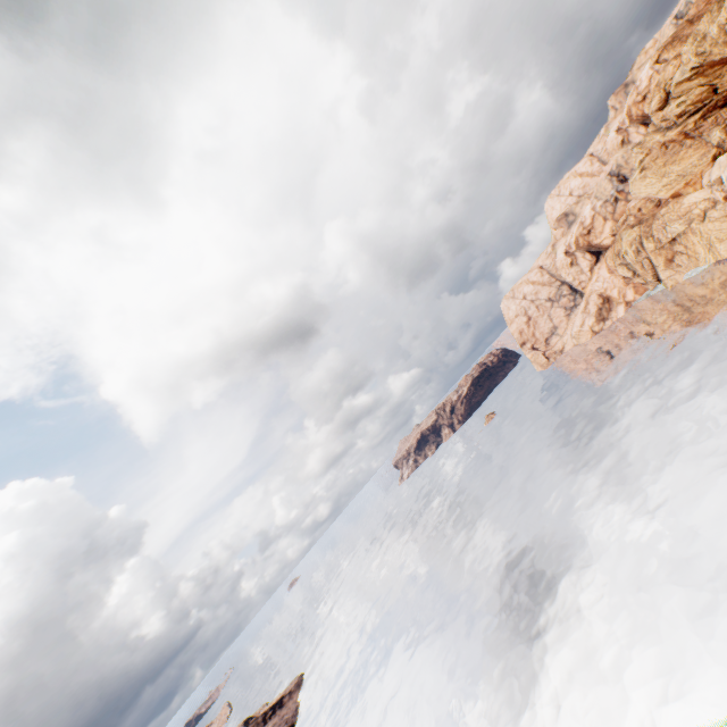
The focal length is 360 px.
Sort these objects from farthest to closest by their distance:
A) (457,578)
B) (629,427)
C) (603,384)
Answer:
(603,384), (457,578), (629,427)

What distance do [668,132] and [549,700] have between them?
335ft

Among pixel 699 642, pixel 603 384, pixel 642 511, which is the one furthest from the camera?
pixel 603 384

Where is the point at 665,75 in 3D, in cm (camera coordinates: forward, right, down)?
(7106, 5896, -5629)

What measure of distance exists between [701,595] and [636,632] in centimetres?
640

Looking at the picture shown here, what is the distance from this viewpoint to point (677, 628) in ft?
97.7

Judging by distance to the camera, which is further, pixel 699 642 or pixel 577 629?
pixel 577 629

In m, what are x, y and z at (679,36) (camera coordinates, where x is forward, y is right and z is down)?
(69.50, 60.49, -62.44)

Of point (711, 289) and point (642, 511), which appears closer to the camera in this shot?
point (642, 511)

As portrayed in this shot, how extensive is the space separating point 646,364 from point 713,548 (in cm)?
4520

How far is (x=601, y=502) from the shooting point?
1951 inches

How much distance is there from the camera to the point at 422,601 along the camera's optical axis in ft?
243

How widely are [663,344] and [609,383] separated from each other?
467 inches

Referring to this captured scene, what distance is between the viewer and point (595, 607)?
3794cm

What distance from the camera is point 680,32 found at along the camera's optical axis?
69688 mm

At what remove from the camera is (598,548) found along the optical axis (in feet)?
144

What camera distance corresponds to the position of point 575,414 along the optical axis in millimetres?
78688

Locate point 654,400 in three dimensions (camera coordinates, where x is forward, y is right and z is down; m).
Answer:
(57.00, 45.69, 5.79)

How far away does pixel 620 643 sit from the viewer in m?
32.9

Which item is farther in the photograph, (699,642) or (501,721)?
(501,721)

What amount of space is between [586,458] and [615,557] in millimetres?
23402

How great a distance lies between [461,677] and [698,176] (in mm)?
106501

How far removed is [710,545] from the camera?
32.6 meters
